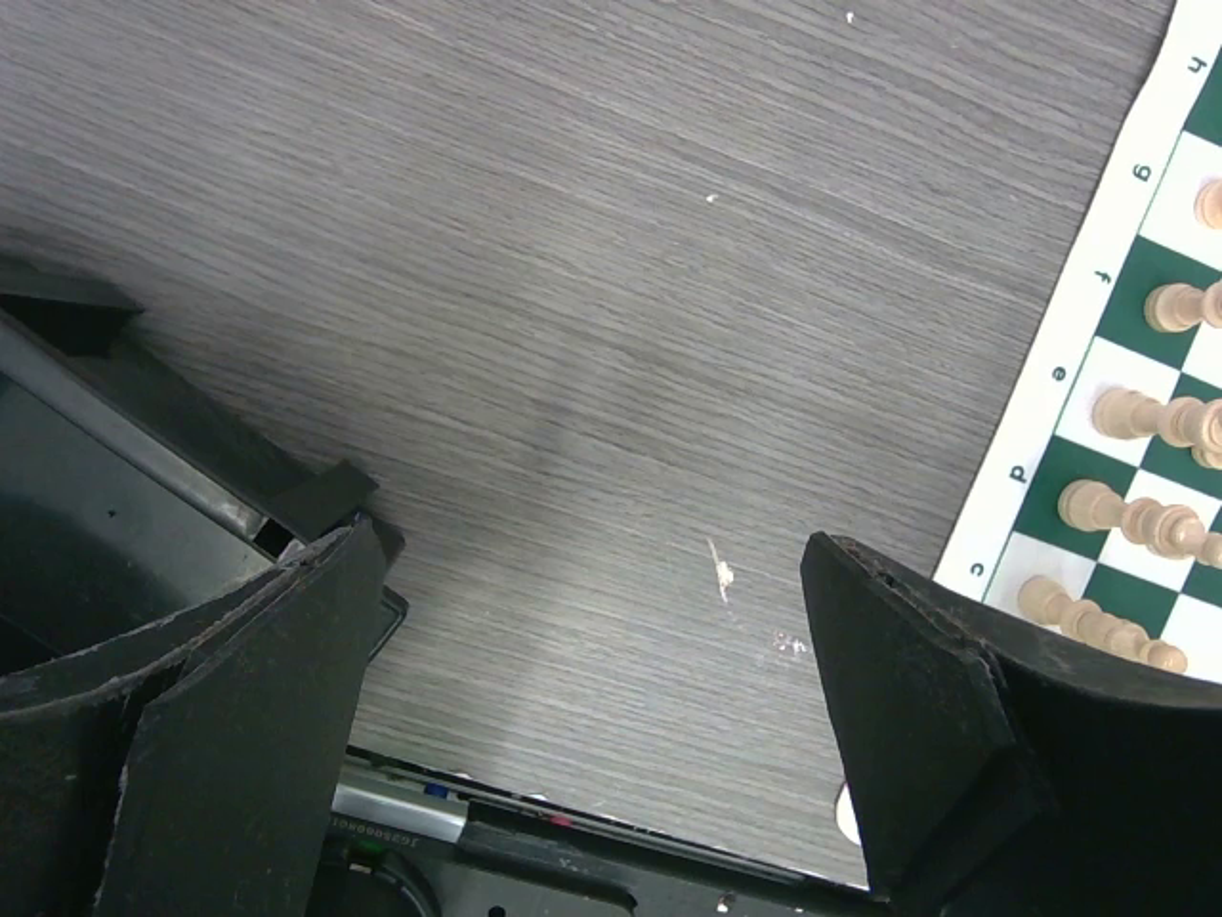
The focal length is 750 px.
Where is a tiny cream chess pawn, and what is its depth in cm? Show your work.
Location: (1177, 306)
Endpoints: (1182, 283), (1184, 329)
Size in the image = sqrt((1184 - 1182)**2 + (329 - 283)**2) = 46 px
True size ~ 1.5 cm
Depth = focal length * true size / size in the image = 750 * 1.5 / 46 = 24.5 cm
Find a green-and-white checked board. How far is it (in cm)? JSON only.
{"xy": [1142, 239], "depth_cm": 25.8}
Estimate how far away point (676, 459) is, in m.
0.255
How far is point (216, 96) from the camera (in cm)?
22.5
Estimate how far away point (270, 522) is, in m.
0.168
